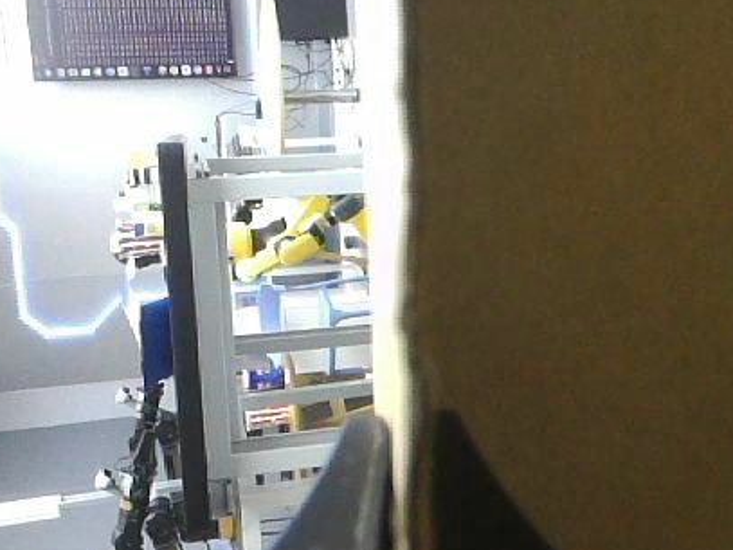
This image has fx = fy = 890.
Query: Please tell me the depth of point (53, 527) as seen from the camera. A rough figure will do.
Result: 4.4 m.
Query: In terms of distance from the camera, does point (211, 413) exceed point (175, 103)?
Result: No.
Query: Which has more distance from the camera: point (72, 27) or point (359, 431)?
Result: Point (72, 27).
